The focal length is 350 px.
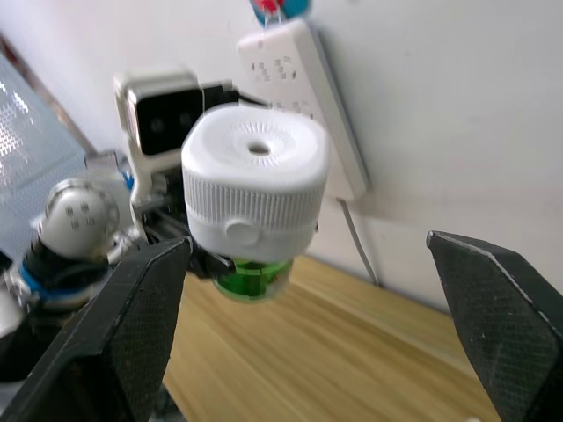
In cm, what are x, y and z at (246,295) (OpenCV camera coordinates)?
(-1.6, 4.0, 15.8)

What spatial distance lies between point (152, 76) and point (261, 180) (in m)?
0.117

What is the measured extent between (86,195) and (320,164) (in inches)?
8.52

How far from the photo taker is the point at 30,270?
0.285 m

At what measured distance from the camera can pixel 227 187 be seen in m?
0.109

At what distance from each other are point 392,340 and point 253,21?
36.6 centimetres

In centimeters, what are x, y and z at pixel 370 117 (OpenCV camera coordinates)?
(7.8, -8.1, 30.3)

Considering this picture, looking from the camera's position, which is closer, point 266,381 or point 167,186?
point 167,186

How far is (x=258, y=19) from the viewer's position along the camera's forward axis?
0.301 m

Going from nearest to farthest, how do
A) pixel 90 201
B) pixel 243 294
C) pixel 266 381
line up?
pixel 243 294
pixel 90 201
pixel 266 381

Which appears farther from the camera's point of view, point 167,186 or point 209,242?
point 167,186

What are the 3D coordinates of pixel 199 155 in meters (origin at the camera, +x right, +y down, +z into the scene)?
(-0.027, -0.018, 0.111)

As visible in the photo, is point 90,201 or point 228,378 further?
point 228,378

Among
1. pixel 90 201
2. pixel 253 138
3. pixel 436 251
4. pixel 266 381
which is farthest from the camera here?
pixel 266 381

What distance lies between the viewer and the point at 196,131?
121 mm

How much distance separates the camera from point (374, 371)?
1.210ft

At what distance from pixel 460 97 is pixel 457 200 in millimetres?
95

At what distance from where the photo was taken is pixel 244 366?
17.79 inches

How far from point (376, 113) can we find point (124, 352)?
0.923 ft

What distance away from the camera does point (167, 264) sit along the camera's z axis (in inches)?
3.31

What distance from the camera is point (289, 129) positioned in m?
0.130

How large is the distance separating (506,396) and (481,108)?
218 mm

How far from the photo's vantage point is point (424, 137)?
0.280 metres
